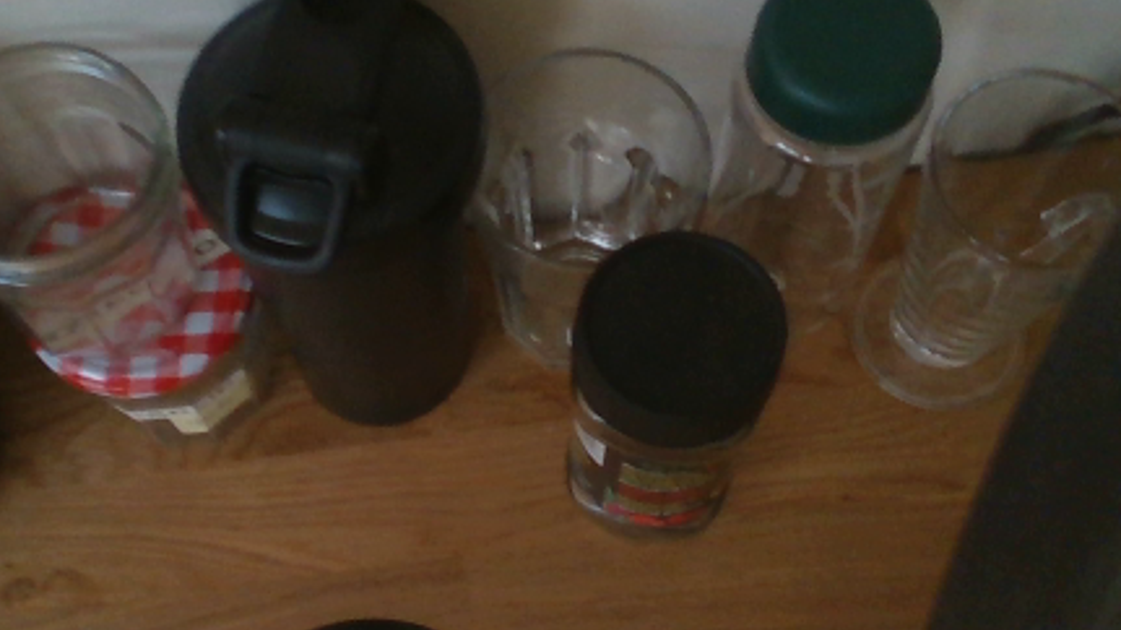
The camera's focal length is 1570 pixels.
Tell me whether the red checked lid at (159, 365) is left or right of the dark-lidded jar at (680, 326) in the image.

Left

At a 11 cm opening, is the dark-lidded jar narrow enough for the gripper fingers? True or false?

True

